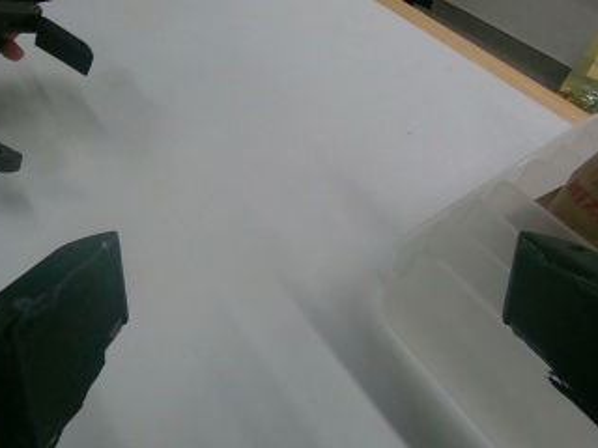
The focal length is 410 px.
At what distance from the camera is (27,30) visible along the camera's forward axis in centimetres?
27.2

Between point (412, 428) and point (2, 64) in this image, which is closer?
point (412, 428)

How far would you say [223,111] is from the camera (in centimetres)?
33.3

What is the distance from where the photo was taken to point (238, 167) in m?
0.30

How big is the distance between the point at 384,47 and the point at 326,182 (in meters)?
0.19

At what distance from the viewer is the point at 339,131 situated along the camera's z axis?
0.33 meters

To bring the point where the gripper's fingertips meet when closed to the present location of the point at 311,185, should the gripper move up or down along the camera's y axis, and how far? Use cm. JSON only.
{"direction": "up", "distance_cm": 3.6}

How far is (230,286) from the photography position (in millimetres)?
241

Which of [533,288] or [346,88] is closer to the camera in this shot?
[533,288]

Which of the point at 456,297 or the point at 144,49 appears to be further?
the point at 144,49

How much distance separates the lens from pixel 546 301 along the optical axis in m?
0.08

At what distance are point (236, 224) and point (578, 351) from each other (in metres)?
0.21

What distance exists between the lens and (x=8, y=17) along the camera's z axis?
10.15 inches

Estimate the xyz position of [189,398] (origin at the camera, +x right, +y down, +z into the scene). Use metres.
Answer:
(-0.056, 0.089, 0.204)

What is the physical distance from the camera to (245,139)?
316 millimetres

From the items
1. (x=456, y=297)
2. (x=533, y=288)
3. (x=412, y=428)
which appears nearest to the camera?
(x=533, y=288)

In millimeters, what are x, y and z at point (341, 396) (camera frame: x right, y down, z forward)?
(22, 90, 211)

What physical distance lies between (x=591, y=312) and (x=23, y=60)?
0.44m

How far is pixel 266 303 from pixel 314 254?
0.04 meters

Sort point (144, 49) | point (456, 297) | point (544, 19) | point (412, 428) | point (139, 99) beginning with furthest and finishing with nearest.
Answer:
1. point (544, 19)
2. point (144, 49)
3. point (139, 99)
4. point (456, 297)
5. point (412, 428)

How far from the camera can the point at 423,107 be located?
1.164ft

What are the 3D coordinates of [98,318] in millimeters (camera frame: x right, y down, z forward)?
(-39, 18, 76)

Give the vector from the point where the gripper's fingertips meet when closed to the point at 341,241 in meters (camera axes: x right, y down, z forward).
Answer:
(0.024, 0.003, 0.154)

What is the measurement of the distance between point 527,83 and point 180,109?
1.141 feet

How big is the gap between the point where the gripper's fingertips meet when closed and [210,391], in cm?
13.2

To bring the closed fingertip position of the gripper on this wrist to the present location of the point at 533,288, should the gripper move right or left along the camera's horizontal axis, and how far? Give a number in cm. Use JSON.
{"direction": "right", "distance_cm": 4.4}

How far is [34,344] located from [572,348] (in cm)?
9.1
